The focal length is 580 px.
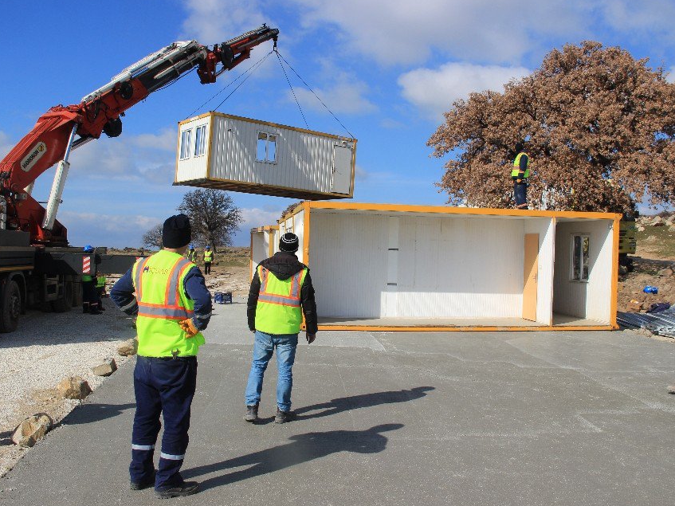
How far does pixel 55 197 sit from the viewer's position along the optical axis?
13696 mm

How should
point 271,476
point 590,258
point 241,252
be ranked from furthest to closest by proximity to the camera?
point 241,252, point 590,258, point 271,476

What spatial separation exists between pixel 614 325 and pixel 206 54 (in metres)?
12.9

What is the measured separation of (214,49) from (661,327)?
13.8 m

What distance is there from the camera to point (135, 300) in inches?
171

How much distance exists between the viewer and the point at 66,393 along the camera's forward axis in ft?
20.7

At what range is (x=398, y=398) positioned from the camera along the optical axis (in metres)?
6.77

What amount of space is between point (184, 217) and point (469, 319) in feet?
34.6

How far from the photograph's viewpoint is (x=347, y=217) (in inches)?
537

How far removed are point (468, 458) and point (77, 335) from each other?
8.70 metres

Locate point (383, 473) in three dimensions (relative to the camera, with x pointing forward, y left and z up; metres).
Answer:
(4.51, -0.36, -1.73)

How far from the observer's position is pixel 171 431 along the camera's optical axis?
3.91 m

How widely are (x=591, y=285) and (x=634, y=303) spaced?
4703 millimetres

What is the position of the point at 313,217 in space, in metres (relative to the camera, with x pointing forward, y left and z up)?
(13.41, 0.56, 0.83)

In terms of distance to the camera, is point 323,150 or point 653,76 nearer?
point 323,150

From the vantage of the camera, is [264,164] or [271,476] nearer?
[271,476]

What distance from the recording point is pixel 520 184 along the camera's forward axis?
1435 cm

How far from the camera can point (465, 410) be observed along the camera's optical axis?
6.33m

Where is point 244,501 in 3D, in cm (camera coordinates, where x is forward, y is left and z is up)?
(396, 64, -171)

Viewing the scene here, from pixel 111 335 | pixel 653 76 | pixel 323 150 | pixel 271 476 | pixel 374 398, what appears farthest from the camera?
pixel 653 76

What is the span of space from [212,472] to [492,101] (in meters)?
24.1

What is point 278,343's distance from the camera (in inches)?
219

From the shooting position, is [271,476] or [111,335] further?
[111,335]
